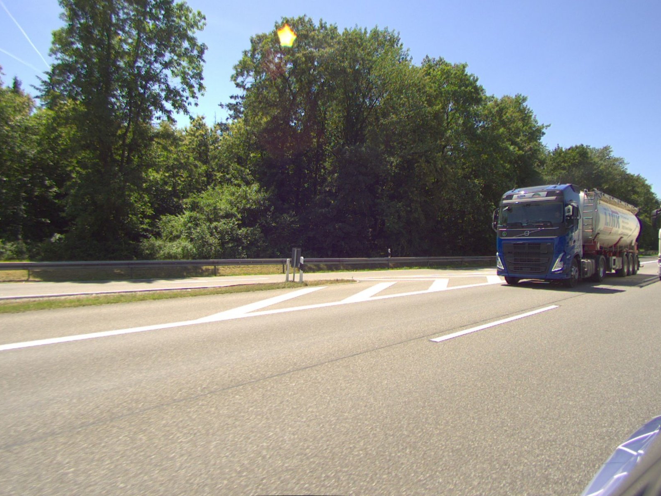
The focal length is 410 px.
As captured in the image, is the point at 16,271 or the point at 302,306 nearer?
the point at 302,306

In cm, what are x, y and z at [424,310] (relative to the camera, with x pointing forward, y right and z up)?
(932, 209, -134)

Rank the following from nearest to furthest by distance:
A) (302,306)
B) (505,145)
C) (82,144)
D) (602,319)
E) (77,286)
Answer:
(602,319) → (302,306) → (77,286) → (82,144) → (505,145)

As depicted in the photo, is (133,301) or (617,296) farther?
(617,296)

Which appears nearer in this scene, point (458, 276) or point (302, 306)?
point (302, 306)

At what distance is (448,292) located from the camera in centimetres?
1292

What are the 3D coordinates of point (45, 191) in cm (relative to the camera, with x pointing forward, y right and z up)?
(3443, -2512, 475)

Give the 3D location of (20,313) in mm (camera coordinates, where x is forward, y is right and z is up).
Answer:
(8218, -6517, -1328)

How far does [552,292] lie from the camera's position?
1312cm

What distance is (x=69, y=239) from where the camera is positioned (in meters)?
25.9

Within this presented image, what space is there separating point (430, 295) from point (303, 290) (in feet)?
12.7

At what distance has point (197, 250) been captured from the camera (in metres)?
28.2

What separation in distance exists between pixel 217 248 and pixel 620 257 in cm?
2303

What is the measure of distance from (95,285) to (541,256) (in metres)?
16.3

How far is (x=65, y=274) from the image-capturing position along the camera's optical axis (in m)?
19.3

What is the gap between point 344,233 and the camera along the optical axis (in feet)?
106

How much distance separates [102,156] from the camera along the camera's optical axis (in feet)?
88.1

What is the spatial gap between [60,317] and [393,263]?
2734 centimetres

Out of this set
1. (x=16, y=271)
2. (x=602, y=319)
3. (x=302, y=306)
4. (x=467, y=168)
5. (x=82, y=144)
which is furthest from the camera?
(x=467, y=168)

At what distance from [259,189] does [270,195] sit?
212 inches

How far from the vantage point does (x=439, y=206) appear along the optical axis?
134 feet

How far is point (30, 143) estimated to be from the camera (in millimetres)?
27023

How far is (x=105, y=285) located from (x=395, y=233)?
25628mm
